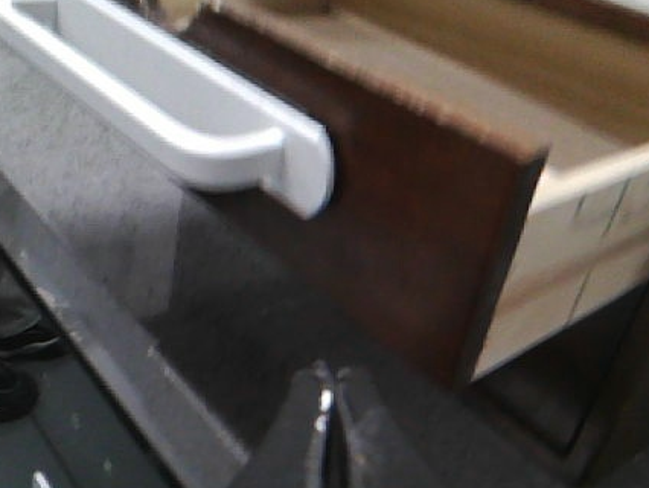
camera to the spot at (206,362) distance pls
Use metres. Number only.

0.375

What's the distance from my viewpoint to the spot at (259,328) (metres)? Number only.

0.407

How far is the spot at (294,75) located from the spot at (466,412) (metres)? Number only.

0.218

The spot at (31,25) or the spot at (648,481), farther from camera?

spot at (648,481)

What's the distance from my viewpoint to the spot at (466,412) (metres)? Number only.

0.377

